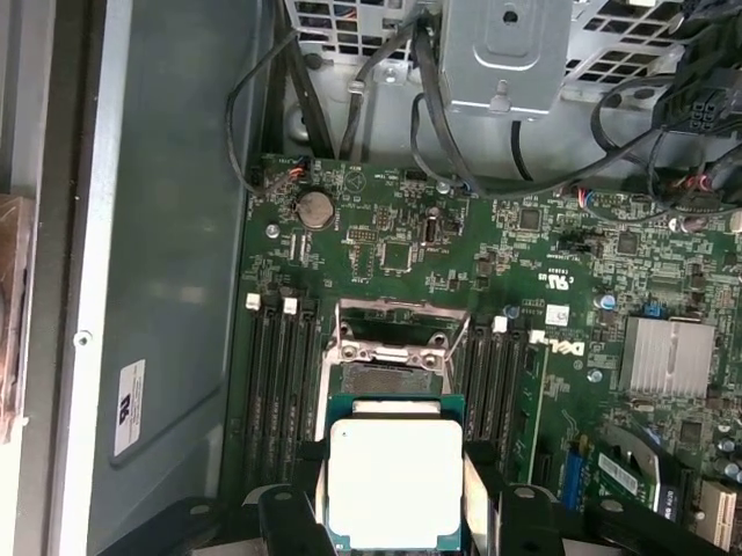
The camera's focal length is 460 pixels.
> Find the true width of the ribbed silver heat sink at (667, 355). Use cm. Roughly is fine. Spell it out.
five centimetres
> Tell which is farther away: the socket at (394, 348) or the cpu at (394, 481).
the socket
